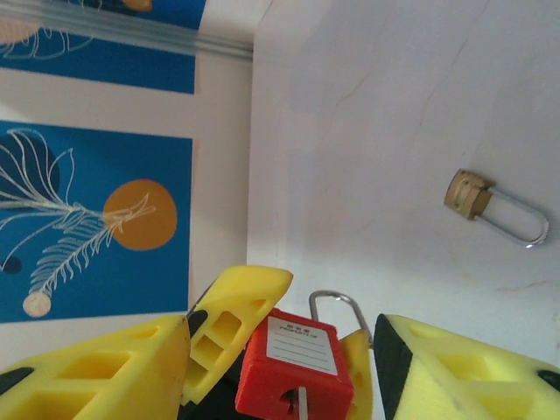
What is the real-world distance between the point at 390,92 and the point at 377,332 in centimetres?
30.0

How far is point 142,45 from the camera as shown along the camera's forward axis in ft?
2.61

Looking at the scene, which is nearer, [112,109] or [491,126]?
[491,126]

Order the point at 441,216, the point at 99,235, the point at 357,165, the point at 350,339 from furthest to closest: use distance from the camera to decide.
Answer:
1. the point at 99,235
2. the point at 357,165
3. the point at 441,216
4. the point at 350,339

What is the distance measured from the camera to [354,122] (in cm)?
39.8

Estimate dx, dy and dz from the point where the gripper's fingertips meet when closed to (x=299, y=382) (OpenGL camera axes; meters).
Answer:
(0.006, -0.025, -0.021)

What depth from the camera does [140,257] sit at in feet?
2.54

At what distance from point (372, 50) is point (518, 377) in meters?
0.37

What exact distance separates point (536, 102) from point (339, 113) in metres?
0.24

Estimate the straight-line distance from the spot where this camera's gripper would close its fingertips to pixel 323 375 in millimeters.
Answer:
35

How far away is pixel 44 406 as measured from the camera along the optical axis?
0.06 m

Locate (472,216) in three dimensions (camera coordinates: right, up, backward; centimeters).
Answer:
(13.6, -0.5, -23.8)

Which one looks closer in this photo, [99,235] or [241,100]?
[99,235]

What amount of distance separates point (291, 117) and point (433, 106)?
12.52 inches

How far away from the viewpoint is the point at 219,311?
0.14m

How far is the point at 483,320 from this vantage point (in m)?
0.24

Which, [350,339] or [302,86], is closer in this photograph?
[350,339]

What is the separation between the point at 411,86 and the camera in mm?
311

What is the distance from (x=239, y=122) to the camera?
868 mm

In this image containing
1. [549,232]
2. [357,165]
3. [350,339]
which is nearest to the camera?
[350,339]

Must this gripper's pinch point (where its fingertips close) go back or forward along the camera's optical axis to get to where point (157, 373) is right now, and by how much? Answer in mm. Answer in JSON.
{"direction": "back", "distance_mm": 22}

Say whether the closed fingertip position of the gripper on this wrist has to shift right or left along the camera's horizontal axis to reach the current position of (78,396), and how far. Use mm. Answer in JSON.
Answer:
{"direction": "left", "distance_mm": 36}

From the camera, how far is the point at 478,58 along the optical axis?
24.8 cm

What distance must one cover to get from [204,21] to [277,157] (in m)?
0.40

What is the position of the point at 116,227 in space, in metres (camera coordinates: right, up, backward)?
(-0.360, -0.038, -0.763)

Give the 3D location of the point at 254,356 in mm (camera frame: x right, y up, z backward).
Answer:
(-8, -50, -117)

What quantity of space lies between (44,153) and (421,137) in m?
0.75
